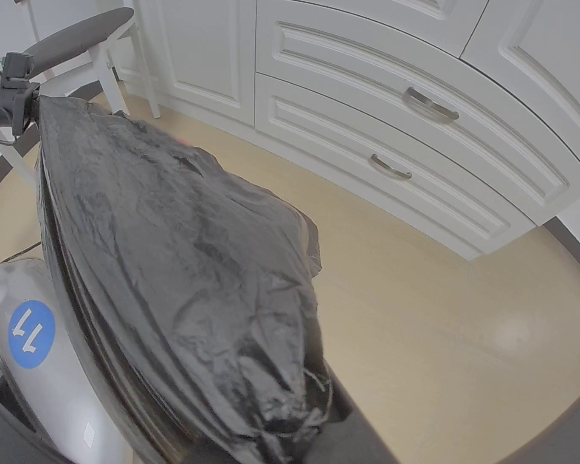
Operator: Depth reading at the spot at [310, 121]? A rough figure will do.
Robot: The depth is 0.51 m.
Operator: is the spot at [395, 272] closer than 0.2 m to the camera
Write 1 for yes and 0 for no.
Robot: 0
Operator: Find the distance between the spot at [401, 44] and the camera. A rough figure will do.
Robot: 0.28 m from the camera.
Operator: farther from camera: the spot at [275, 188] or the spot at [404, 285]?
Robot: The spot at [275, 188] is the farther one.
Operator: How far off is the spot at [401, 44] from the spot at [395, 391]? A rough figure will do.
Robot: It's about 0.71 m.
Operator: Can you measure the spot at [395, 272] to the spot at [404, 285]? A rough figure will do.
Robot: Roughly 0.04 m in a straight line.
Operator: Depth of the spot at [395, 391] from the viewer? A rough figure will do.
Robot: Its depth is about 0.41 m.
